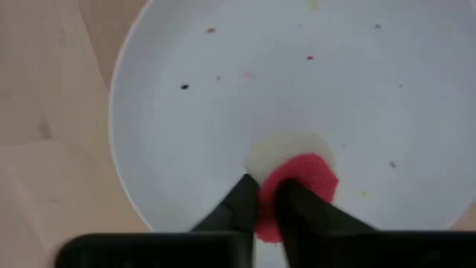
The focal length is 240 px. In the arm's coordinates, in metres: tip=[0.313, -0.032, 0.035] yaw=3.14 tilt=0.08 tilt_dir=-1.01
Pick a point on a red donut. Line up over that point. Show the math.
Red donut: at (315, 172)
Spot straight below the gripper: (259, 150)
Error right in the image ≈ 0.026 m
Error up in the image ≈ -0.001 m
Image right, in the arm's axes = (cos(yaw), sin(yaw)) = (cos(3.14), sin(3.14)) = (-1.000, 0.002)
Image up, in the arm's axes = (-sin(yaw), cos(yaw)) = (-0.002, -1.000)
Move = error right * image right + error up * image up = 0.026 * (-1.000, 0.002) + (-0.001) * (-0.002, -1.000) = (-0.026, 0.001) m
Target = tip + move = (0.313, -0.032) + (-0.026, 0.001) = (0.287, -0.031) m
Length of the move = sqrt((-0.026)^2 + 0.001^2) = 0.026 m
Lined up to begin with (within 0.02 m)? 0.026 >= 0.02, so no
